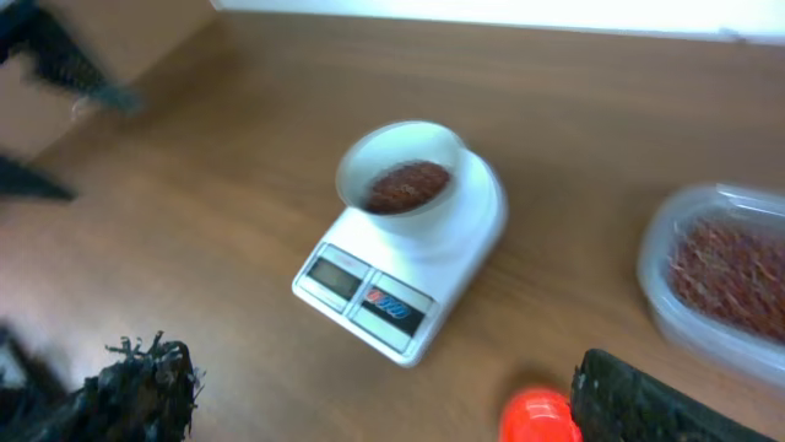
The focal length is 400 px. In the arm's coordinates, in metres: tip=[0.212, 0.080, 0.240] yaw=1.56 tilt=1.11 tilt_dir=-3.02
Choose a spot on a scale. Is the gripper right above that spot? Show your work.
Scale: pixel (383, 278)
Going straight down, the gripper lands: below the picture
Offset right in the picture ≈ -0.070 m
Offset up in the picture ≈ 0.162 m
Picture right, in the arm's axes = (cos(yaw), sin(yaw)) = (cos(1.56), sin(1.56)) = (0.011, 1.000)
Picture up, in the arm's axes = (-sin(yaw), cos(yaw)) = (-1.000, 0.011)
Move = offset right × picture right + offset up × picture up = -0.070 × (0.011, 1.000) + 0.162 × (-1.000, 0.011) = (-0.163, -0.068) m
Target = tip + move = (0.212, 0.080) + (-0.163, -0.068) = (0.049, 0.012) m
Distance to move = √((-0.163)² + (-0.068)²) = 0.177 m
Lined up (within 0.02 m)? 0.177 ≥ 0.02, so no
